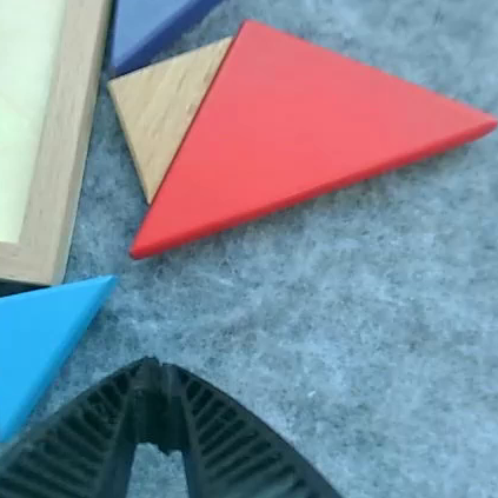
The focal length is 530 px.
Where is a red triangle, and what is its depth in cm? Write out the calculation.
Pixel: (297, 120)
Opposite edges: (255, 22), (317, 195)
Size in pixels = √((317 - 255)² + (195 - 22)²) = 184 px
Physical size ≈ 4.7 cm
Distance = focal length · physical size / size in pixels = 530 · 4.7 / 184 = 13.5 cm
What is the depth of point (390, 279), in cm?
13.3
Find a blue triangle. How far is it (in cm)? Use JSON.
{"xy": [33, 329], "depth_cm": 12.9}
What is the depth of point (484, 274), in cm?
13.2
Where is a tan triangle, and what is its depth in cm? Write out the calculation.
Pixel: (159, 97)
Opposite edges: (111, 80), (191, 120)
Size in pixels = √((191 - 111)² + (120 - 80)²) = 89 px
Physical size ≈ 2.3 cm
Distance = focal length · physical size / size in pixels = 530 · 2.3 / 89 = 13.7 cm
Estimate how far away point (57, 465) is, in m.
0.088
